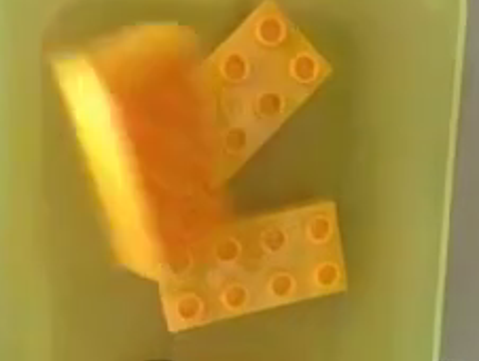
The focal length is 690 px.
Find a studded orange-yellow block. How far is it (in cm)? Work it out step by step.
Location: (268, 66)
Edges: (211, 56), (280, 125)
Size in pixels = √((280 - 211)² + (125 - 56)²) = 98 px
True size ≈ 3.1 cm
Depth = focal length × true size / size in pixels = 690 × 3.1 / 98 = 21.8 cm
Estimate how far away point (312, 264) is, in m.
0.240
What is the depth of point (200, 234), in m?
0.225
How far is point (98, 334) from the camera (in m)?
0.252
